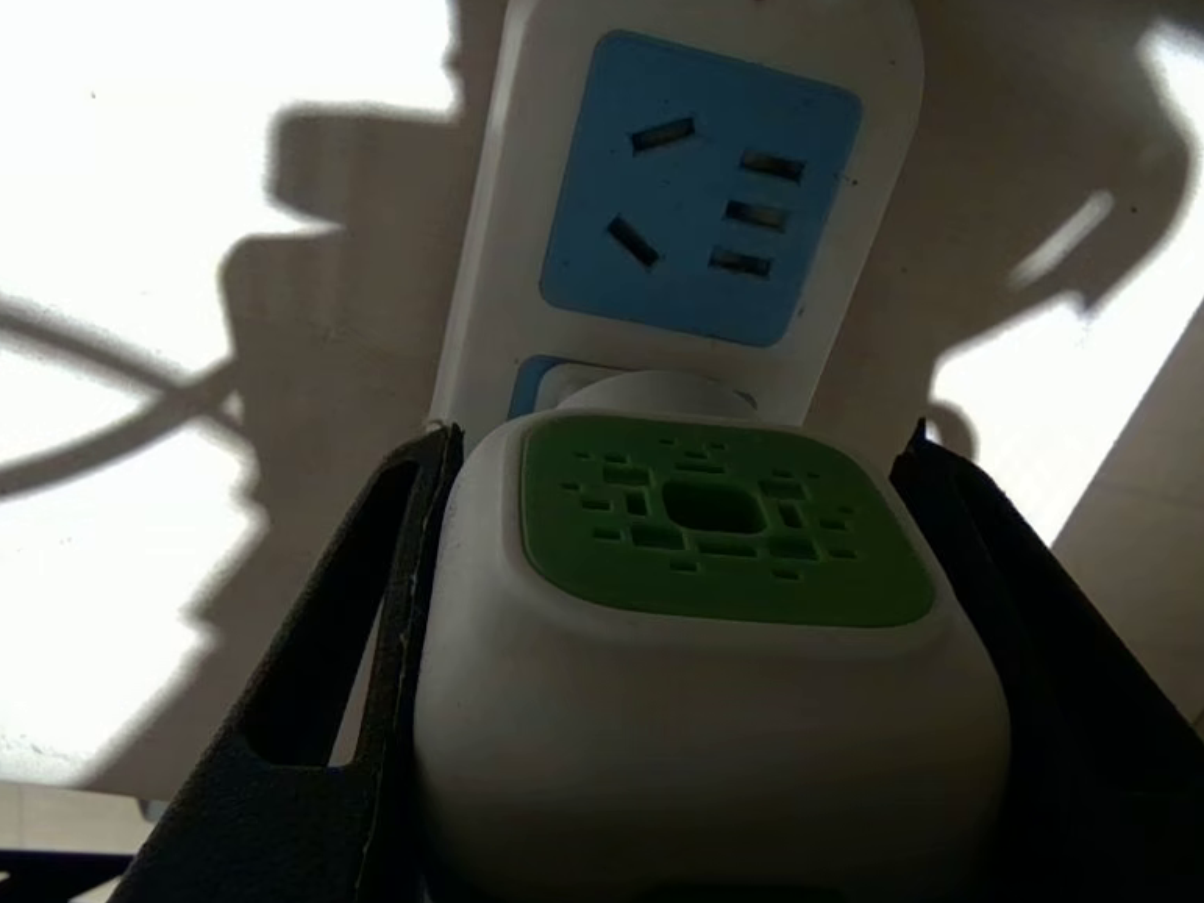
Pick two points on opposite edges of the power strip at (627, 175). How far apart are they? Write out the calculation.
Real size ≈ 4.9 cm
Endpoints: (484, 148), (878, 224)
Apparent size = sqrt((878 - 484)^2 + (224 - 148)^2) = 401 px
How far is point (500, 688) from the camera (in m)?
0.073
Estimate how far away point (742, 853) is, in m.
0.072
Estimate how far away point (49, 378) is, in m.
0.169
